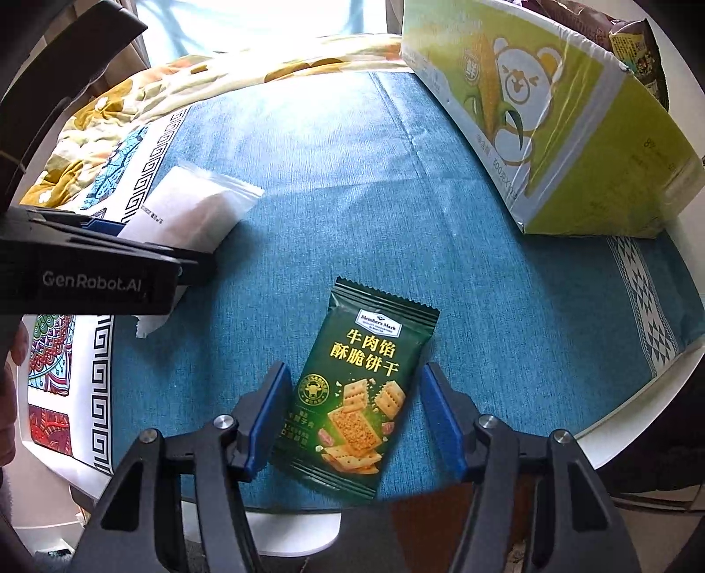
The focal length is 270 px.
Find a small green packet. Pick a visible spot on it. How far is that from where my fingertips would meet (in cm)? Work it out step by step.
Where the fingertips would meet: pixel (356, 373), depth ≈ 12.9 cm
Small green packet: pixel (353, 386), depth ≈ 10.8 cm
Ahead = object depth - fingertip depth = 10.8 - 12.9 = -2.1 cm
Right of the fingertips ≈ -0.1 cm
Down from the fingertips ≈ 0.0 cm
Straight-line distance = √(ahead² + right² + down²) = √((-2.1)² + (-0.1)² + 0.0²) = 2.1 cm
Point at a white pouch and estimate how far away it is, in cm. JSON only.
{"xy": [194, 206], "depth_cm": 12.7}
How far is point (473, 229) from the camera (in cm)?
15.7
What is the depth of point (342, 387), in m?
0.108
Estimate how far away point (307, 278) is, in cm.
14.4
